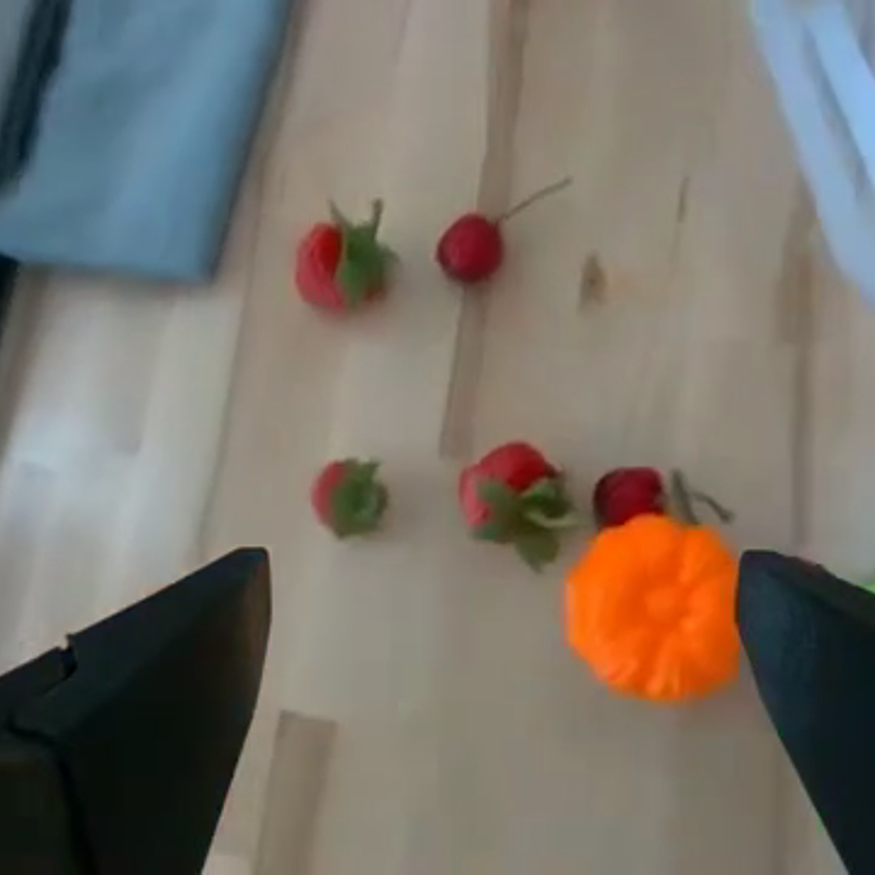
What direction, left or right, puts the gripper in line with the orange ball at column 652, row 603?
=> That's right.
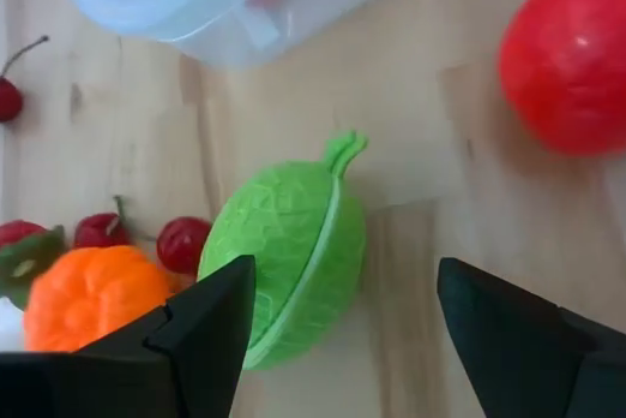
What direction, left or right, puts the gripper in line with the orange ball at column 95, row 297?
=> That's left.
